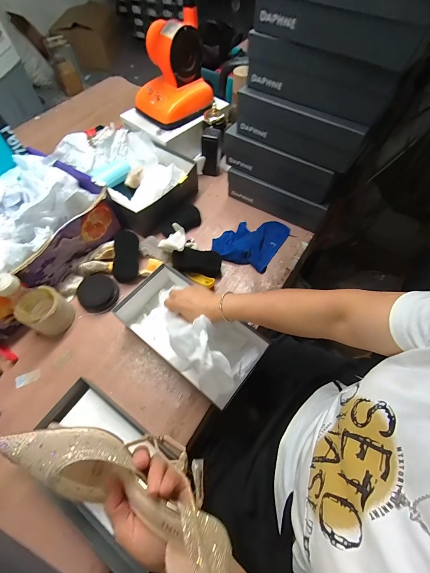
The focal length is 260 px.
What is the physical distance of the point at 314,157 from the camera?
1.940 ft

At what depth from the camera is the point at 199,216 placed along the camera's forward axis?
76.1 centimetres

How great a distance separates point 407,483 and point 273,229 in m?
0.626

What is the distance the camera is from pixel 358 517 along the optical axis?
0.723 ft

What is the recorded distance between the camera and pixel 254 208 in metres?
0.791

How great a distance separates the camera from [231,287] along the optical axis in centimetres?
65.7

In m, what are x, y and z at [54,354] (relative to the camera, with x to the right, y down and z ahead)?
(-0.359, 0.152, 0.582)

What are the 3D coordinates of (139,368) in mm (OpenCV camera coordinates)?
(-166, 181, 570)

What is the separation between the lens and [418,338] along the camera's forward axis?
26.9 centimetres

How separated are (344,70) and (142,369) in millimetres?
702

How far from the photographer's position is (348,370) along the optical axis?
1.702ft

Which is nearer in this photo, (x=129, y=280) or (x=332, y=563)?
(x=332, y=563)

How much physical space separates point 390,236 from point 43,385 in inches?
46.85

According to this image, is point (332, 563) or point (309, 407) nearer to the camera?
point (332, 563)

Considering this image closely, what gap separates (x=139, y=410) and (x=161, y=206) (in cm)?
49.2

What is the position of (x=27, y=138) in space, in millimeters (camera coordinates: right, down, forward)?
(-722, -568, 997)

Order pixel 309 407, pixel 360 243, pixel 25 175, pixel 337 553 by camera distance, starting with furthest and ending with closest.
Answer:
1. pixel 360 243
2. pixel 25 175
3. pixel 309 407
4. pixel 337 553

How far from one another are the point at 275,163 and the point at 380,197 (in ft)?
1.717

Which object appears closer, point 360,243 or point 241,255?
point 241,255

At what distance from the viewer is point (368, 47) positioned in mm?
408

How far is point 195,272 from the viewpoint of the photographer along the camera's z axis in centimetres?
66.2

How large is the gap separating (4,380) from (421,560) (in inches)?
27.78

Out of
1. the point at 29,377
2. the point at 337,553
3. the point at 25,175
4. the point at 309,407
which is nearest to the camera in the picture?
the point at 337,553
